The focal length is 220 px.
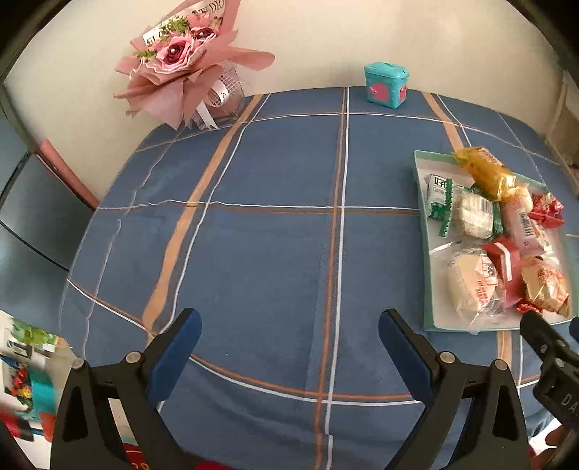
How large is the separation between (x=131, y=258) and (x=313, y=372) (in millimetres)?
324

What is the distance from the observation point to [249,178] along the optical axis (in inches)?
12.61

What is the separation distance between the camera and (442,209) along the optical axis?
0.661 ft

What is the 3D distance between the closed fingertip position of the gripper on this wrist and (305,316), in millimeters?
87

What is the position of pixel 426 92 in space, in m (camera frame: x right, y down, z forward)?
(0.337, -0.381, 0.366)

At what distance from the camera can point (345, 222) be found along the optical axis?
25.0 centimetres

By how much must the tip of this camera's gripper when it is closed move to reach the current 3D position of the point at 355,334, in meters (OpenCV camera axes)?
(0.062, 0.046, 0.060)

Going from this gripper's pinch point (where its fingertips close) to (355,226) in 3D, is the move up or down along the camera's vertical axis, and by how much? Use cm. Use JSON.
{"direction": "up", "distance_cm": 5.9}

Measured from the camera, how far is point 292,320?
0.21 m

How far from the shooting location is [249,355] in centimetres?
20.1

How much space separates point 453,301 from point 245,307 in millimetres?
215

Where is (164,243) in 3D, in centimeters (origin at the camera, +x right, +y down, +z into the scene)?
(-18.8, -0.7, 29.9)

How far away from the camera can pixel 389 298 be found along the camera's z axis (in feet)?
0.65

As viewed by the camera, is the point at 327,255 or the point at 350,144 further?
the point at 350,144

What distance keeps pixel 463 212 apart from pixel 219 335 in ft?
0.93

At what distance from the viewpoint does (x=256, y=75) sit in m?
0.43

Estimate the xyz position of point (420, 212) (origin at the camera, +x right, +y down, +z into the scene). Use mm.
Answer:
(152, -41, 223)

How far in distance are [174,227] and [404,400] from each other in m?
0.36

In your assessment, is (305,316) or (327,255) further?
(327,255)

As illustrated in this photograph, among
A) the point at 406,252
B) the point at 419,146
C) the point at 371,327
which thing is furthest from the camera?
the point at 419,146

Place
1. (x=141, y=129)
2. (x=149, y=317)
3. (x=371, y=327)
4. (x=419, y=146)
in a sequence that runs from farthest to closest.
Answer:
(x=141, y=129)
(x=419, y=146)
(x=149, y=317)
(x=371, y=327)

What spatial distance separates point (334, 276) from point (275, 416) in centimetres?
15.3

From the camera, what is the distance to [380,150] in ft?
0.95

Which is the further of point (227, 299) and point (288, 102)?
point (288, 102)

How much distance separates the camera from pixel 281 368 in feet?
0.62

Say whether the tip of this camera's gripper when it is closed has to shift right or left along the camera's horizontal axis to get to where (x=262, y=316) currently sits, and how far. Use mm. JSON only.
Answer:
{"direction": "left", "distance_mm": 26}

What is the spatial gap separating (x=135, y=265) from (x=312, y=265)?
27.5cm
